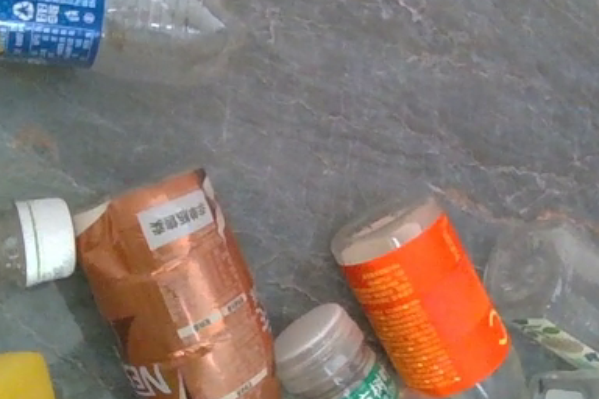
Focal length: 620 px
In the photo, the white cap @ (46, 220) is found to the left of the gripper.
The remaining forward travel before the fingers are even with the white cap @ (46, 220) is 0.11 metres.
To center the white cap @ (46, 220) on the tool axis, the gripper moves 0.11 metres left and 0.05 metres down.
